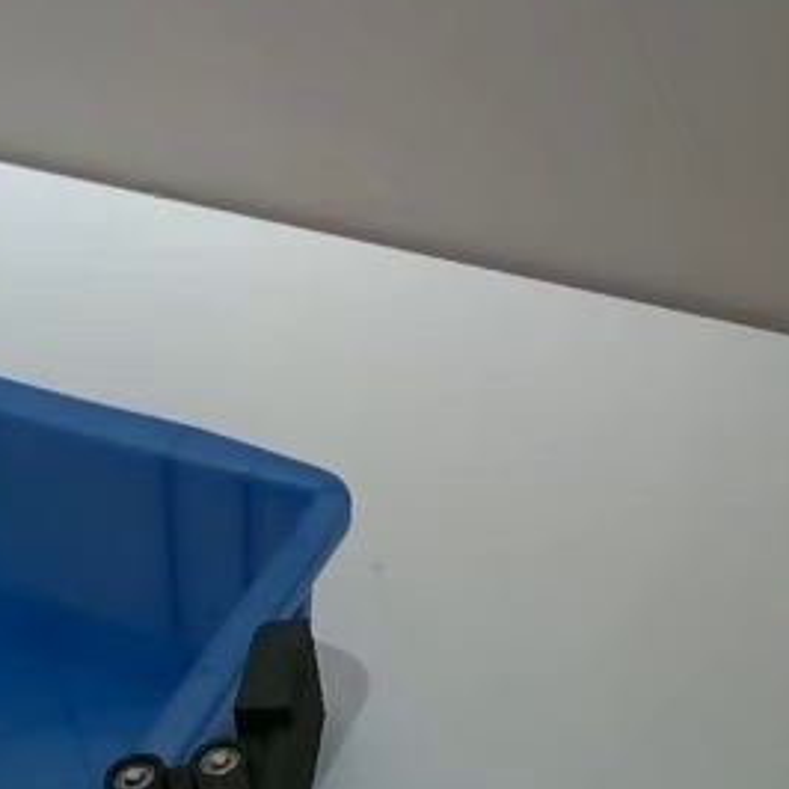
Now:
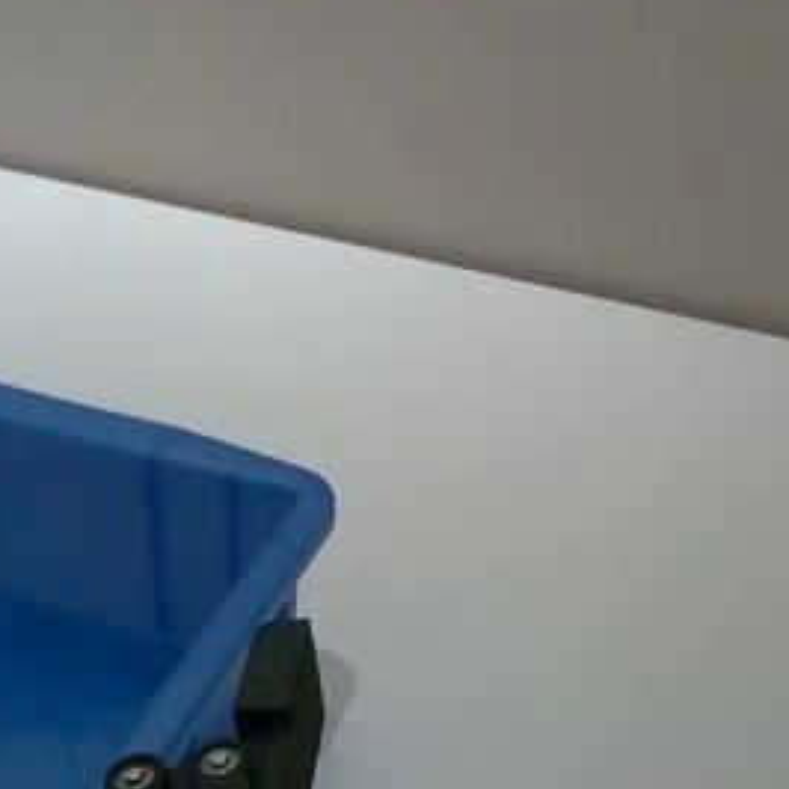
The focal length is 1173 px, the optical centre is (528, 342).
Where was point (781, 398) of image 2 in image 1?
out of view
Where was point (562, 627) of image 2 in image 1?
[577, 628]
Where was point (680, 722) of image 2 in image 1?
[696, 725]
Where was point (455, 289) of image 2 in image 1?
[469, 287]
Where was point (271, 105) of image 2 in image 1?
[285, 102]
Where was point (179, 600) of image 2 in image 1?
[194, 600]
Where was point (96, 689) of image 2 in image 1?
[110, 689]
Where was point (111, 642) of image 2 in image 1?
[125, 641]
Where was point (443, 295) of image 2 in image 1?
[457, 293]
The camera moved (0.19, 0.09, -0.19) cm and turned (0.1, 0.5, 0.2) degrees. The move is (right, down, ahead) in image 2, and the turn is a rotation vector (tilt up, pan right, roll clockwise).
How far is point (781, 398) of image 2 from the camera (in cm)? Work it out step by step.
Match in image 1: out of view, so can't triangulate
Estimated depth ≈ 50.6 cm
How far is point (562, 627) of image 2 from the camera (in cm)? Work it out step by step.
Match in image 1: (577, 628)
Lens distortion: small
Without the rotation = (577, 628) rotated by (-0.1, -0.5, -0.2) degrees = (568, 630)
Disparity in x = 568 − 562 = 6 px, too small to triangulate
Estimated depth ≈ 37.8 cm
